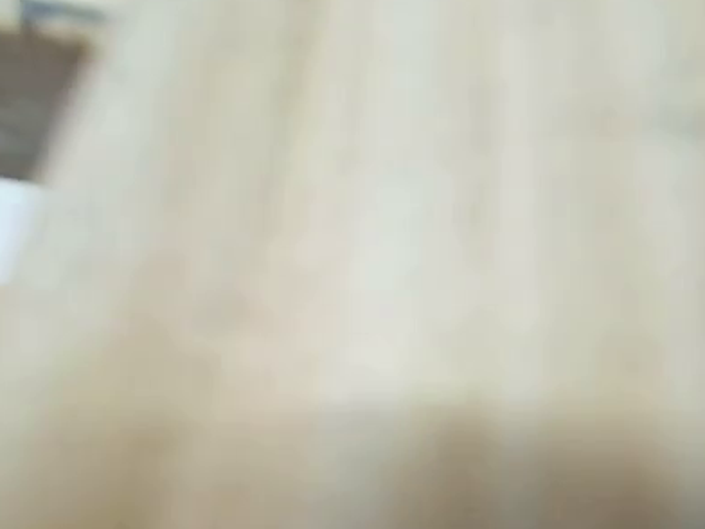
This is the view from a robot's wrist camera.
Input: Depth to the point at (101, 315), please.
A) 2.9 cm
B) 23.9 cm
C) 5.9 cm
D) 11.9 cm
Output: C
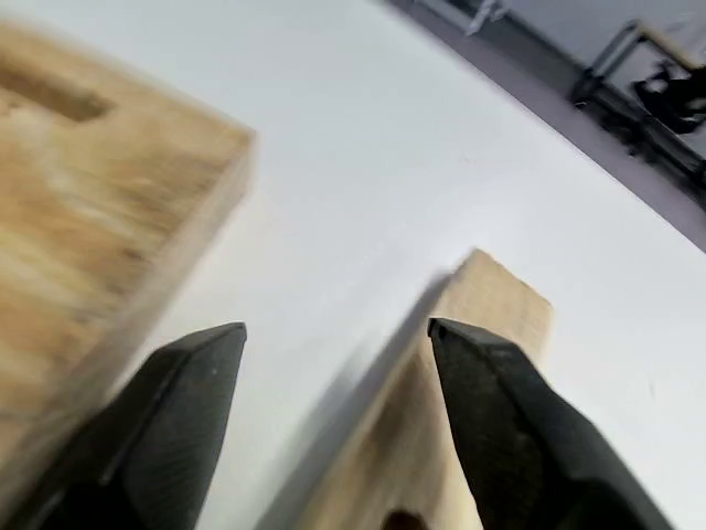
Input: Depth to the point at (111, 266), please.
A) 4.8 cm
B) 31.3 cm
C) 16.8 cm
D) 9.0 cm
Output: D
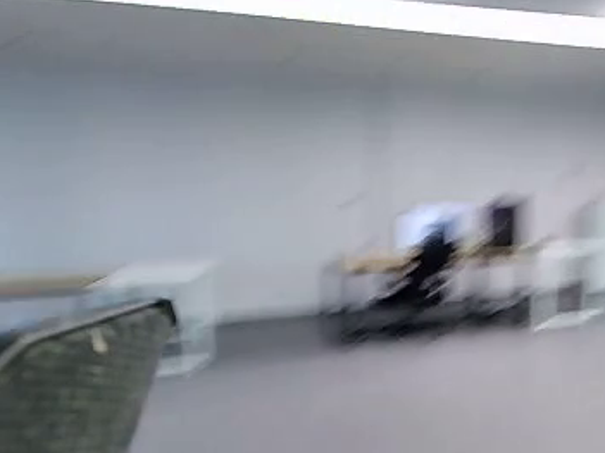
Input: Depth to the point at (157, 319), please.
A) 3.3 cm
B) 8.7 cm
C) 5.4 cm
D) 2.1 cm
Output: B
